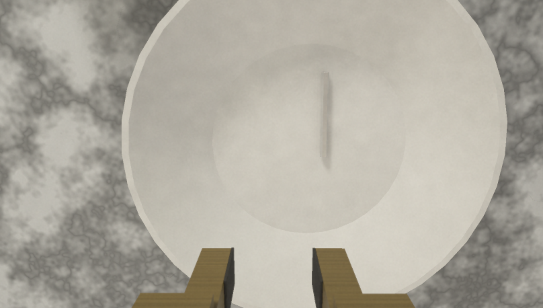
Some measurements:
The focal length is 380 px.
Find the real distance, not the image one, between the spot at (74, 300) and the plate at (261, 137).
5.5 inches
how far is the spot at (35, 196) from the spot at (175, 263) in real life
3.3 inches
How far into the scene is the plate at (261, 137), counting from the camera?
7.2 inches
